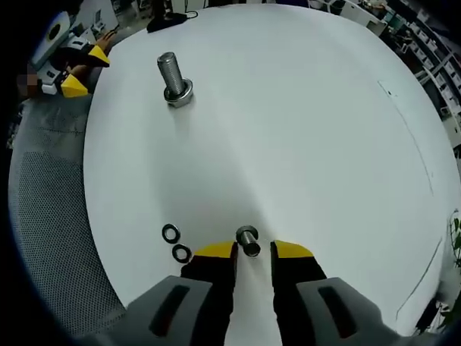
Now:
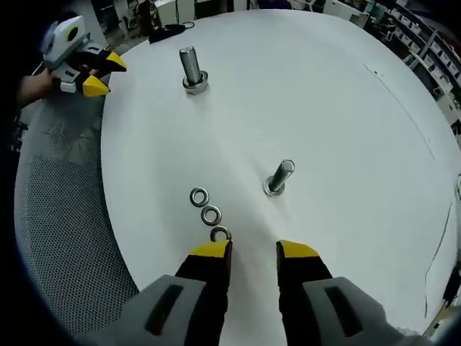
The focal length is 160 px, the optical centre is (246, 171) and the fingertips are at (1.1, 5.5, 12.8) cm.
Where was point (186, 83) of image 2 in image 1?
[167, 95]
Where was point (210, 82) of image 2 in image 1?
[195, 92]
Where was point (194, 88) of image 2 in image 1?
[176, 101]
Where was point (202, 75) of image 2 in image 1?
[186, 85]
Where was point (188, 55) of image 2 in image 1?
[168, 63]
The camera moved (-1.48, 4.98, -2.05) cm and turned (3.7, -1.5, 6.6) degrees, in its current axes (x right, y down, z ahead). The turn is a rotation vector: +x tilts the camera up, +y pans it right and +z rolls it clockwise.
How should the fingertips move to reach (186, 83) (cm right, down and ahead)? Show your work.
Same point in image 1: (167, 95)
Lens distortion: too large to triangulate
Depth by eye ≈ 18.2 cm
Right of the camera ≈ -8.0 cm
Down from the camera ≈ -11.9 cm
Offset = (right, down, depth) − fingertips = (-8.0, -11.9, 18.2) − (1.1, 5.5, 12.8) = (-9.1, -17.4, 5.4) cm
Between the fingers? no
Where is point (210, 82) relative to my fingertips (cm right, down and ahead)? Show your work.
Same point in image 1: (195, 92)
Lens distortion: too large to triangulate
Depth by eye ≈ 20.5 cm
Right of the camera ≈ -5.3 cm
Down from the camera ≈ -13.1 cm
Offset = (right, down, depth) − fingertips = (-5.3, -13.1, 20.5) − (1.1, 5.5, 12.8) = (-6.4, -18.6, 7.7) cm
Between the fingers? no
